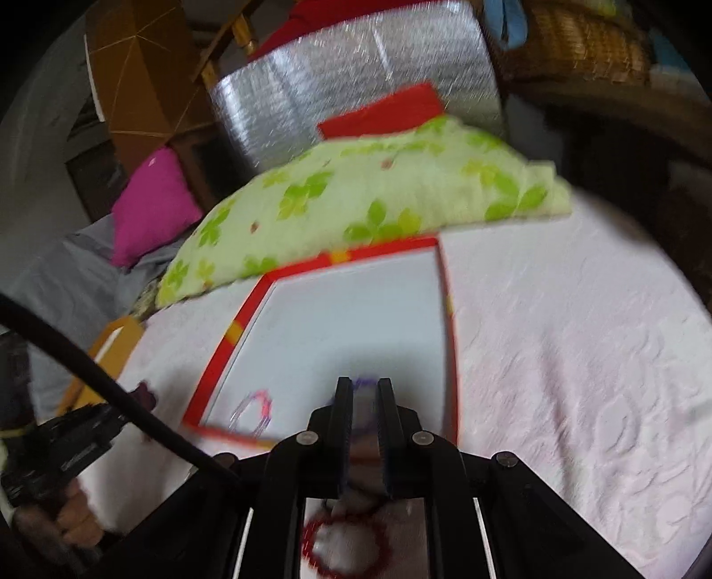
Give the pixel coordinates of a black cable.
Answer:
[111,392]

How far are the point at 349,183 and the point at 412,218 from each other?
116mm

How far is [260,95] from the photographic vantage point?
71.5cm

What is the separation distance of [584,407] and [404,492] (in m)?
0.186

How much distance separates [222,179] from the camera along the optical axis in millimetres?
903

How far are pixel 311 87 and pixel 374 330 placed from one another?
0.910 m

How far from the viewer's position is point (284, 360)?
288 mm

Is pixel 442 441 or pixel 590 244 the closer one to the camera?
pixel 442 441

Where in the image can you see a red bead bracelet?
[347, 548]

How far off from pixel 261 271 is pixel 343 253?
179 millimetres

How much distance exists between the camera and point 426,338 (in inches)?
9.87

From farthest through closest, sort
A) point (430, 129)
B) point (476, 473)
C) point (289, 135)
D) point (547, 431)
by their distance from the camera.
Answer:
point (289, 135) → point (430, 129) → point (547, 431) → point (476, 473)

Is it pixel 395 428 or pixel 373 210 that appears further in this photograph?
pixel 373 210

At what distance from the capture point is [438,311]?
0.270m

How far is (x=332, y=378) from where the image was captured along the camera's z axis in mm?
250

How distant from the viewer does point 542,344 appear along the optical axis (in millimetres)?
210

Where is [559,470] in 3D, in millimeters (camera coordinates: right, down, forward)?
(138, 108, 129)

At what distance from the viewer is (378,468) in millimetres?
179

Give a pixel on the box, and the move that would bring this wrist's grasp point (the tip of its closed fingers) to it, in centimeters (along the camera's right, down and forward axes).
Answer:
(236, 330), offset (-16.6, -1.5, 20.7)

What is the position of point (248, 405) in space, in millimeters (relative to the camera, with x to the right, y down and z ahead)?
(-116, 95, 255)
